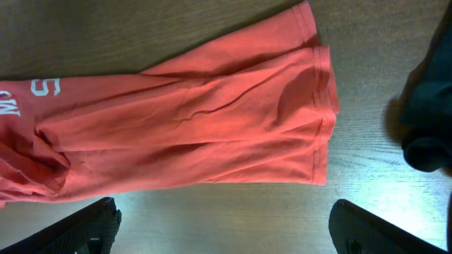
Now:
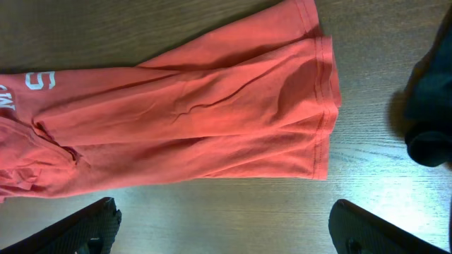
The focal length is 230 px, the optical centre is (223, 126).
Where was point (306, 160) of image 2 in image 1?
[306, 165]
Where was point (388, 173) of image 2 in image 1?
[386, 178]
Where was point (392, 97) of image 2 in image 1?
[388, 104]
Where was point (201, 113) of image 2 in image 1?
[203, 120]
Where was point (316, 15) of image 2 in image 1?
[313, 26]
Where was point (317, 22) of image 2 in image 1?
[315, 32]
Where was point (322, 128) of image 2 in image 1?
[320, 134]
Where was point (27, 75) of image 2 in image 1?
[33, 81]
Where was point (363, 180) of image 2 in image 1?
[361, 186]
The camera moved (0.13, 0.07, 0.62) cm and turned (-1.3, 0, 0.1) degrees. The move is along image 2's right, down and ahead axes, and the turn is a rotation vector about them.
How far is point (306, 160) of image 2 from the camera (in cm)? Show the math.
Match in image 1: (306, 165)
Lens distortion: small
With the camera's turn undone = (306, 165) rotated by (1.3, 0, -0.1) degrees = (306, 160)
Shift in x = 306 - 306 = 0 px, too small to triangulate
Estimated depth: about 26.8 cm
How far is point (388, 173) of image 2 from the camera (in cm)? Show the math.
Match in image 1: (386, 178)
Lens distortion: small
With the camera's turn undone = (386, 178) rotated by (1.3, 0, -0.1) degrees = (385, 172)
Shift in x = 385 - 388 = -3 px, too small to triangulate
Estimated depth: about 25.7 cm
